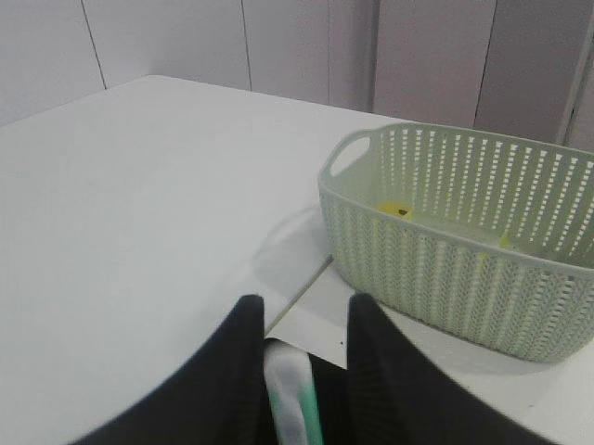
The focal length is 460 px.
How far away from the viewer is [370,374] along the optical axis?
9.0cm

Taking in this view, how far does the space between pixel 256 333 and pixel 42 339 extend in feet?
1.024

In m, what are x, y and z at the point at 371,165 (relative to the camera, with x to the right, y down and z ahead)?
(0.067, -0.038, 0.416)

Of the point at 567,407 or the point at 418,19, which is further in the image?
the point at 418,19

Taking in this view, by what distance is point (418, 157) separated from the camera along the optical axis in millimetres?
424

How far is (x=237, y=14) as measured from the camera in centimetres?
100.6

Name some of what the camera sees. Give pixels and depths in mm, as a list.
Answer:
- basket (445, 279): 289 mm

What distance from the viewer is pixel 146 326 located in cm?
35.0

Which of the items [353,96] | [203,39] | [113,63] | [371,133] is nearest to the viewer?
[371,133]

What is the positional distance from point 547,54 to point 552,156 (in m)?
1.018

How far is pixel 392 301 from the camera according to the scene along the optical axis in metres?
0.341

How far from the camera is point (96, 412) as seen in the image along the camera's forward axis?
291 millimetres

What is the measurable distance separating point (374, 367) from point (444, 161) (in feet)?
1.160

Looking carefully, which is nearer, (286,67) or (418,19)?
(286,67)

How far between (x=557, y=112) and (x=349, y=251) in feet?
3.814

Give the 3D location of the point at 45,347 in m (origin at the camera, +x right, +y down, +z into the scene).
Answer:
(-0.185, 0.103, 0.338)

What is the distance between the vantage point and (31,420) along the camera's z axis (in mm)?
288

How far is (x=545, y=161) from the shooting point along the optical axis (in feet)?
1.195
